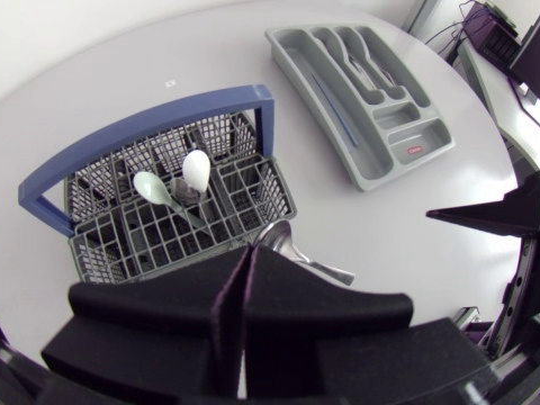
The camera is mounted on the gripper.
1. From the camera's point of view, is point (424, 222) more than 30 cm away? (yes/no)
yes
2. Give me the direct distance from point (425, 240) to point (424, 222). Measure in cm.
approximately 3.2 cm
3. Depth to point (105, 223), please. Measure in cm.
approximately 20.8 cm
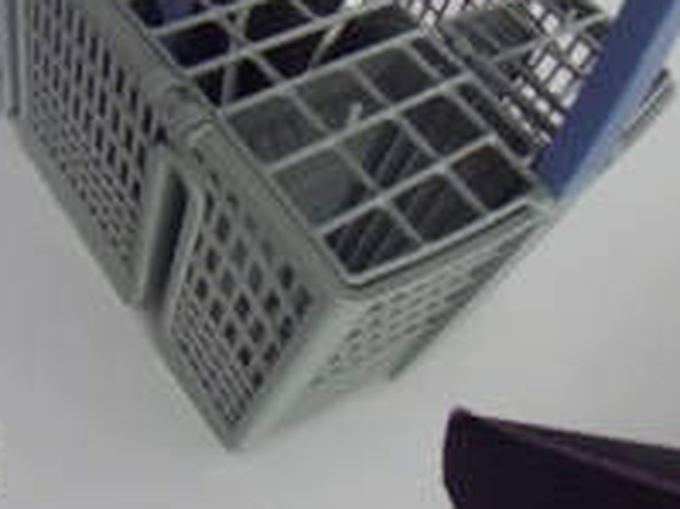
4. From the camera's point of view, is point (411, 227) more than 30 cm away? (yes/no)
no
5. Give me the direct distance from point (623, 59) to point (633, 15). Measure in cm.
approximately 1.0 cm
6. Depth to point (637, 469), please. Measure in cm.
approximately 6.8 cm
